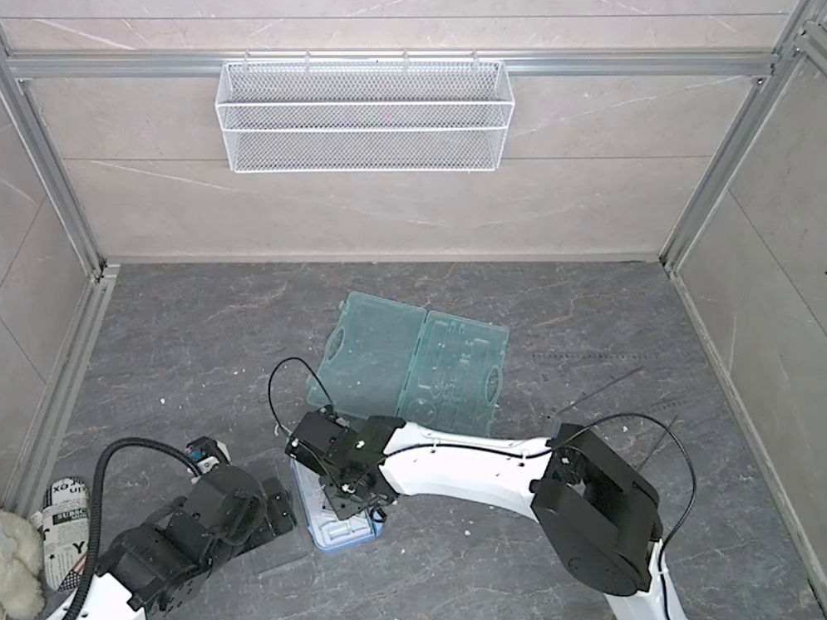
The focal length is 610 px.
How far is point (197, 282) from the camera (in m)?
1.202
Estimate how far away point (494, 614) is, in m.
0.812
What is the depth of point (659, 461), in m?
0.957
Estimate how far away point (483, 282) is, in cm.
120.0
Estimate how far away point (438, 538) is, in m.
0.878
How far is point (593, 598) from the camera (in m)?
0.826
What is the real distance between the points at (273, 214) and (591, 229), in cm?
63.4
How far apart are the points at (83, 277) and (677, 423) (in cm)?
115.4
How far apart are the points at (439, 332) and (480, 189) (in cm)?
28.2
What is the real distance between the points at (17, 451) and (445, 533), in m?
0.722
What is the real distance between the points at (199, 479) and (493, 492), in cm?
29.2
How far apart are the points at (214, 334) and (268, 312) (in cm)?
10.8
